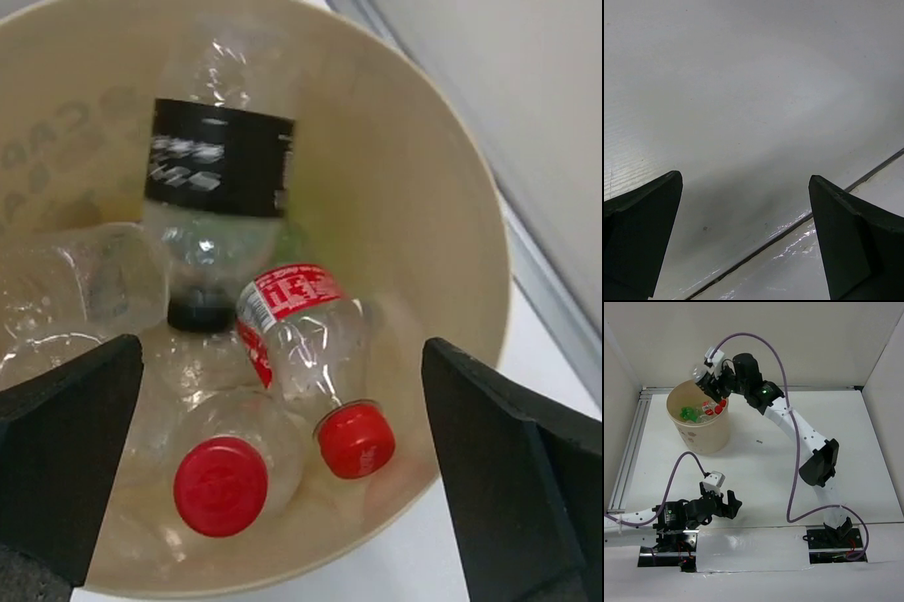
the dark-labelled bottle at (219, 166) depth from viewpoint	23.2 cm
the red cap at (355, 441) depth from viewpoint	19.8 cm
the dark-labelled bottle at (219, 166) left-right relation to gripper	left
